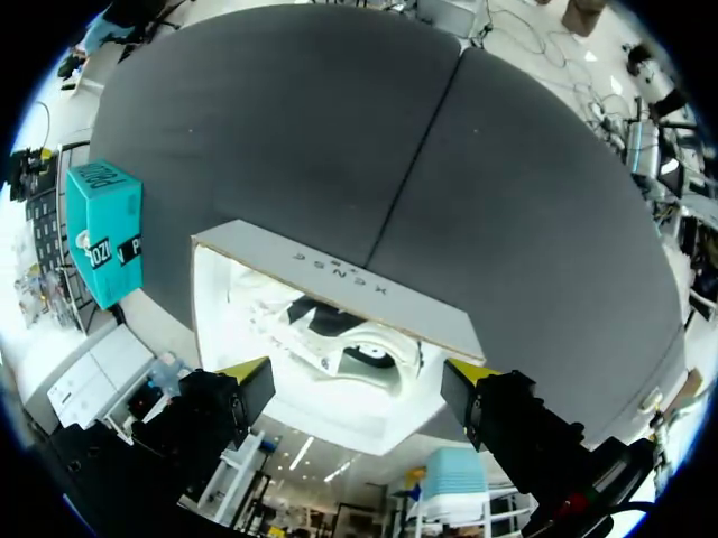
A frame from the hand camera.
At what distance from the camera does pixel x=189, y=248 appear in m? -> 0.364 m.
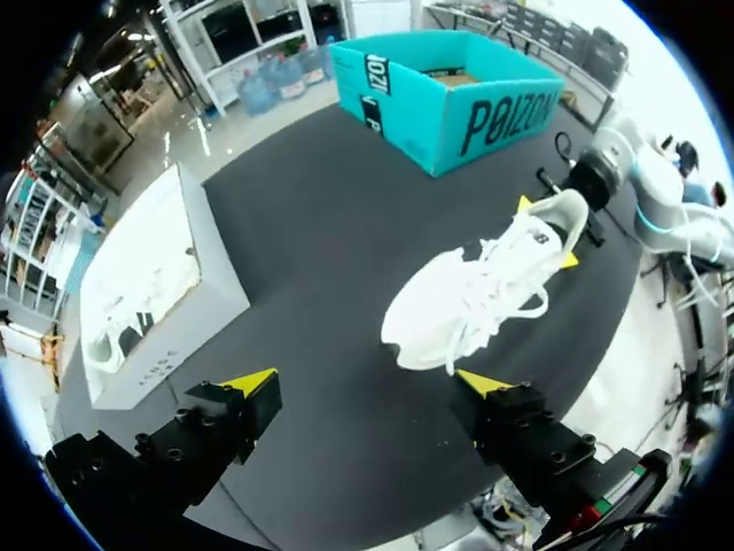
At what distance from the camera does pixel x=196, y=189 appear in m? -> 0.321 m.
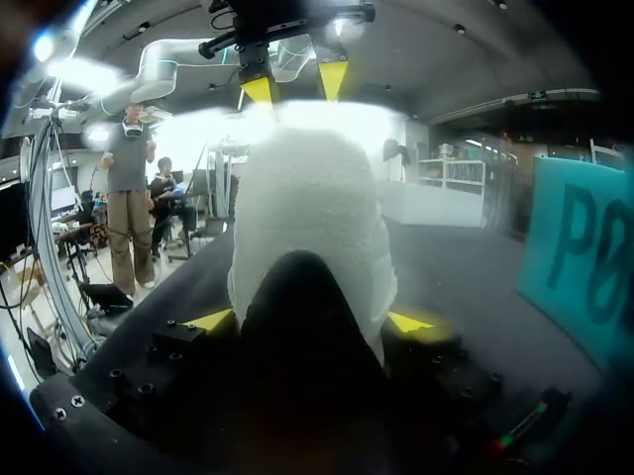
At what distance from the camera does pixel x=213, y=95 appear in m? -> 3.332 m.
